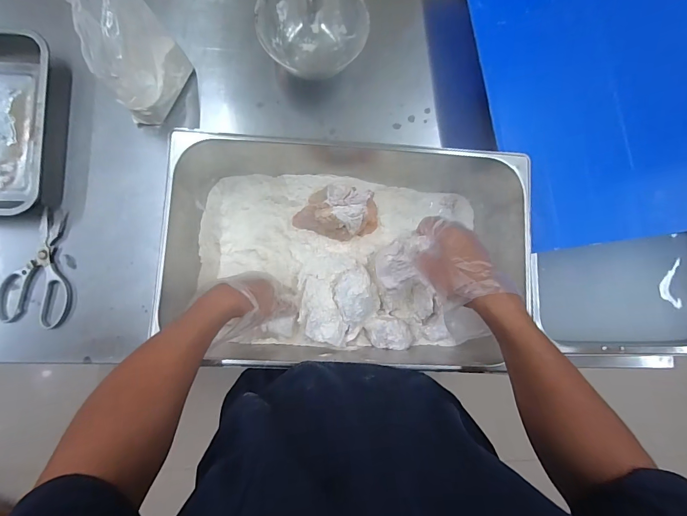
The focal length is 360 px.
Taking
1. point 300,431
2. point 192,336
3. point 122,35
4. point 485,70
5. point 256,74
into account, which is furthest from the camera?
point 256,74

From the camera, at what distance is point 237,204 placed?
63.7 centimetres

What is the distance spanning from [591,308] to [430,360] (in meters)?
0.321

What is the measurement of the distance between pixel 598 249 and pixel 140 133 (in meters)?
0.859

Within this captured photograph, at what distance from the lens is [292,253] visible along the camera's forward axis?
2.078ft

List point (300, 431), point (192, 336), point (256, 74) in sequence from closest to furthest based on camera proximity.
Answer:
point (300, 431)
point (192, 336)
point (256, 74)

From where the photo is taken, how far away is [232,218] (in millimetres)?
634

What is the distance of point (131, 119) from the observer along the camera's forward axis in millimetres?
640

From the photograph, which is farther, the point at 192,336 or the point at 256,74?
the point at 256,74

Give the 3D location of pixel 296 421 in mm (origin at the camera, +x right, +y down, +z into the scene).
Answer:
(-44, 152, 337)

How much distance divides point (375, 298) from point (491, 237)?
0.223m

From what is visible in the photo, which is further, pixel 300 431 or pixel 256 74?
pixel 256 74

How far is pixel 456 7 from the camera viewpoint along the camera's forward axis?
27.74 inches

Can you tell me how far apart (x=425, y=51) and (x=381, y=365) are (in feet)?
1.934

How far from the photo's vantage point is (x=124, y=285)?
0.620 metres

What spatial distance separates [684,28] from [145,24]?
0.854m

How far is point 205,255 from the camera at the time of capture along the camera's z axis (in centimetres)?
61.2

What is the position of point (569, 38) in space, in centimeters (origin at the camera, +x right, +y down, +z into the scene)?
(37.0, -35.8, 59.2)

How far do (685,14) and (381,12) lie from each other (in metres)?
0.509

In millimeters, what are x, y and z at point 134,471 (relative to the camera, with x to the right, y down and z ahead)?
(-196, 200, 340)

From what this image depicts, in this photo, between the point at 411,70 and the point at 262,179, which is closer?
the point at 262,179

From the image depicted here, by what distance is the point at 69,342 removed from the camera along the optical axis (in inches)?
23.46

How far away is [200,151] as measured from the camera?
0.531 m
